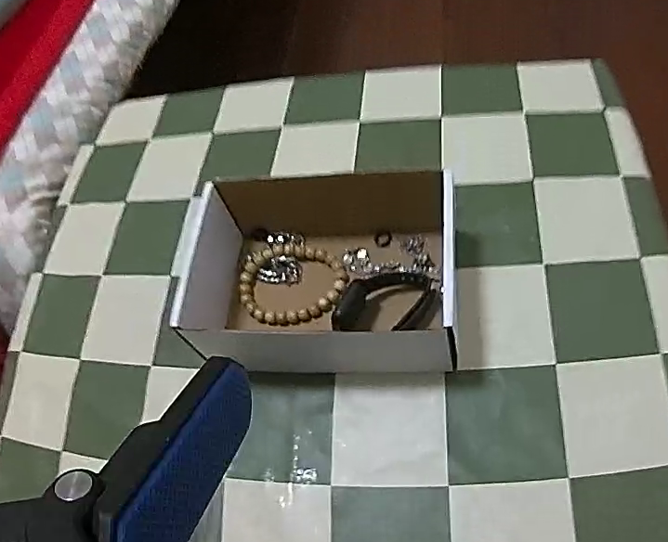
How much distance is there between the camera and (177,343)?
1.412 ft

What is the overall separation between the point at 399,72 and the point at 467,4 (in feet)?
2.927

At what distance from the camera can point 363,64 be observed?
3.932 feet

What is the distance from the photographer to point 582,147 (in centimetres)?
43.9

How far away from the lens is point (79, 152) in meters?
0.578

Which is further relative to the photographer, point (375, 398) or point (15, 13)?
point (15, 13)

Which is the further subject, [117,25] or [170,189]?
[117,25]

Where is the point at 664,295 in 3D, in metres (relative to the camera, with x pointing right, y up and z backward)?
(0.231, -0.023, -0.358)

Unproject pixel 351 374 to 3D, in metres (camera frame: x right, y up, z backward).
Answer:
(0.010, -0.070, -0.388)

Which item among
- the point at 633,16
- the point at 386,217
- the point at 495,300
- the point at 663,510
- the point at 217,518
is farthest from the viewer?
the point at 633,16

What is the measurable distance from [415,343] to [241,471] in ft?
0.498

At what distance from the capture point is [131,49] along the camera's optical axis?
0.717m

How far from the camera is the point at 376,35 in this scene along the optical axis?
4.094 ft

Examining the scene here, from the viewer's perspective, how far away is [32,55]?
25.27 inches

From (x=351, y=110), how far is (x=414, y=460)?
1.043ft

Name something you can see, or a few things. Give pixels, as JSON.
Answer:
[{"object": "wooden bead bracelet", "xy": [292, 284]}, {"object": "black band", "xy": [389, 298]}]

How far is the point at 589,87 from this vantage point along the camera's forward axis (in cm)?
47.2

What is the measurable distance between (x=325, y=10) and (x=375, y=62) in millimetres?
274
